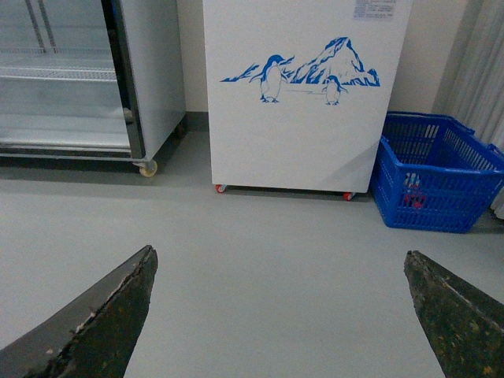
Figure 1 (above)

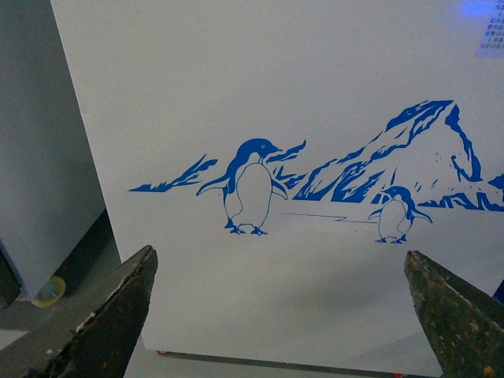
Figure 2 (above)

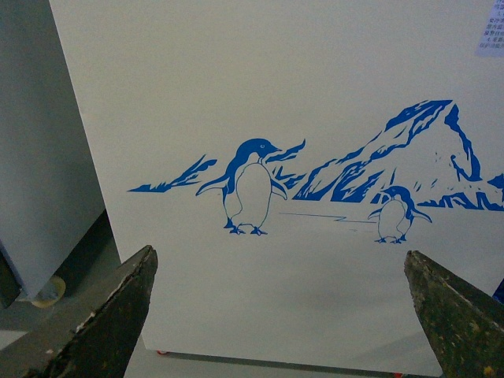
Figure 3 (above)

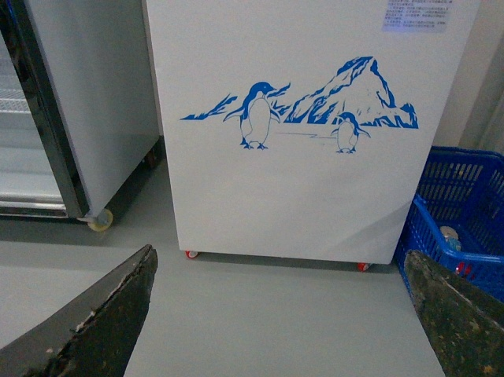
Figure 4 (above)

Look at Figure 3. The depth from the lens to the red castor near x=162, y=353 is 599 mm.
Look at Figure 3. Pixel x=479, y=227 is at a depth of 370 mm.
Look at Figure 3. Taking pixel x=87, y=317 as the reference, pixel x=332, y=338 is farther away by 431 mm.
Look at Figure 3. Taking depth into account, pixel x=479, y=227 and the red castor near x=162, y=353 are 564 mm apart.
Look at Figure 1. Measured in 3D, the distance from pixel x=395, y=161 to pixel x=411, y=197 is 124 mm.
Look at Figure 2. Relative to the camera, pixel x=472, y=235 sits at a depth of 375 mm.
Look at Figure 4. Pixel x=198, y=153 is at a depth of 607 mm.
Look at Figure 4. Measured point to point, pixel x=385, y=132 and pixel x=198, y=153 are 344 mm apart.
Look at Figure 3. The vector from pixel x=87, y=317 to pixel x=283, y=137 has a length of 285 mm.
